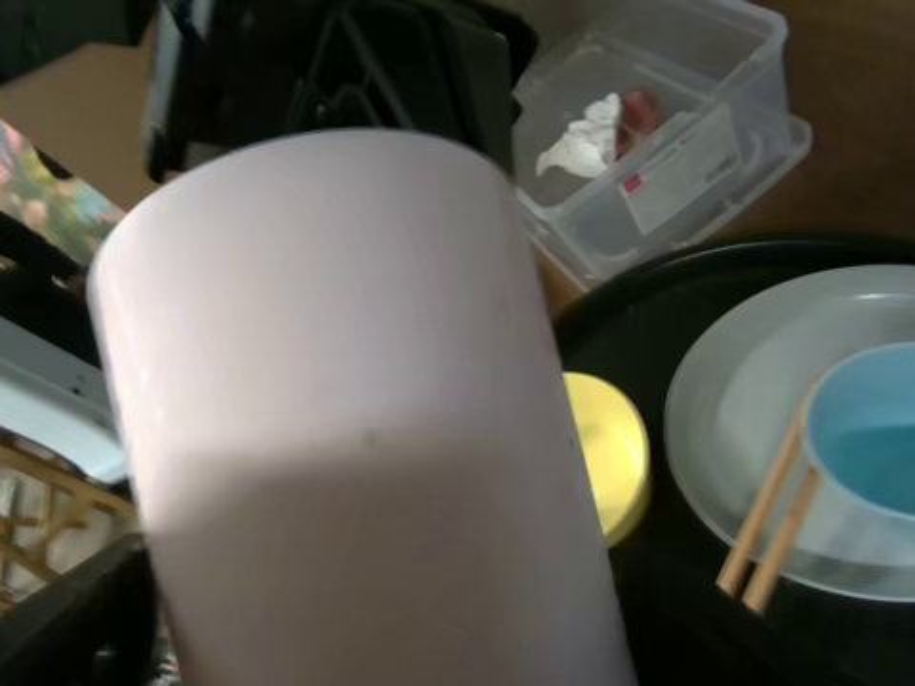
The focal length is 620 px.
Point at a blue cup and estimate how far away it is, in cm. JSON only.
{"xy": [900, 408], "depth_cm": 27.9}
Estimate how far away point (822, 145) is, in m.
0.43
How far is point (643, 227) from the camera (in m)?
0.44
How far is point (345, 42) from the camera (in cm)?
13.1
